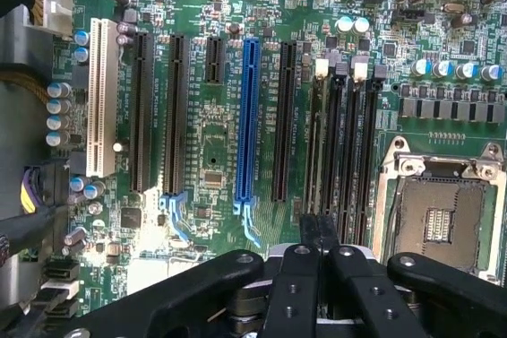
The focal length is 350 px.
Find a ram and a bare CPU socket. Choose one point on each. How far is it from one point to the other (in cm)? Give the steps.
Ram: at (315, 141), depth ≈ 20.2 cm
Bare CPU socket: at (442, 218), depth ≈ 20.7 cm
Difference in the image plane ≈ 8.9 cm
Depth difference = 20.7 − 20.2 = 0.5 cm
Distance = √(difference in the image plane² + depth difference²) = √(8.9² + 0.5²) = 8.9 cm
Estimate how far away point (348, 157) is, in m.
0.202
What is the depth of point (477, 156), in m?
0.206
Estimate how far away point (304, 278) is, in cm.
9.3
